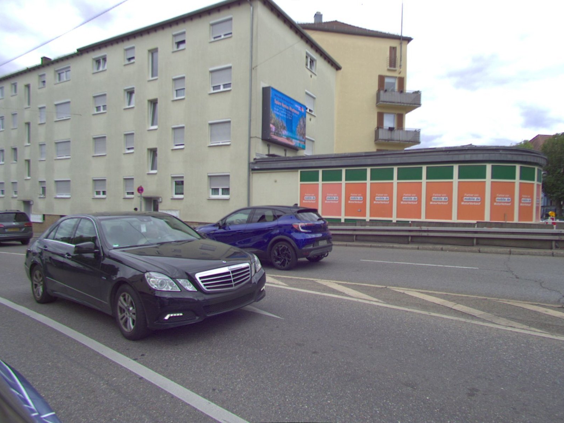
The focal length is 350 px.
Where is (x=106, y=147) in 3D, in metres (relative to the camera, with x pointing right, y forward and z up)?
(-12.13, 24.92, 4.28)

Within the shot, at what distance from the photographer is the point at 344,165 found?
15.7m

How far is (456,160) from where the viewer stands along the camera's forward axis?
13385 mm

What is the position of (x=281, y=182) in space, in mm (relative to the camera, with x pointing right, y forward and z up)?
(-10, 17672, 1419)

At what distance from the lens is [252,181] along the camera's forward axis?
18569mm

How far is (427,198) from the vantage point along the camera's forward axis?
552 inches

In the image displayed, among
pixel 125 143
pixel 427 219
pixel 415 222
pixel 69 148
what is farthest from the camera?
pixel 69 148

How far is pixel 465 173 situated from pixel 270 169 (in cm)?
892

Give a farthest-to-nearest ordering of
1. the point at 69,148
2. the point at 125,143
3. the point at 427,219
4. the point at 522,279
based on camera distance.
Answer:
the point at 69,148 > the point at 125,143 > the point at 427,219 > the point at 522,279

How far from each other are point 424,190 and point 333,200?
3986 millimetres

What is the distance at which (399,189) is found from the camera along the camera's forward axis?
47.8 ft

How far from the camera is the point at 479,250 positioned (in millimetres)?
10823

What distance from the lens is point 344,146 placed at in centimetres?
2752

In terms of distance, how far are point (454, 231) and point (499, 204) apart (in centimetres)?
303

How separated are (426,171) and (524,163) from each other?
3.62m

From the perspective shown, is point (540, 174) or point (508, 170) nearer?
point (508, 170)

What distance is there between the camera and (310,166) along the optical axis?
16537mm

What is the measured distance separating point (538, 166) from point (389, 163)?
5.79m

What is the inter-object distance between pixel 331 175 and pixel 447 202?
16.8 feet

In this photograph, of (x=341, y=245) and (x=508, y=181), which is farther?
(x=508, y=181)

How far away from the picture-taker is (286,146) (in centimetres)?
2112

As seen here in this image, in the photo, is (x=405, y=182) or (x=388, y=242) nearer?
(x=388, y=242)

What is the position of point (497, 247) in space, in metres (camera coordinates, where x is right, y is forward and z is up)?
(6.90, 10.93, -1.12)
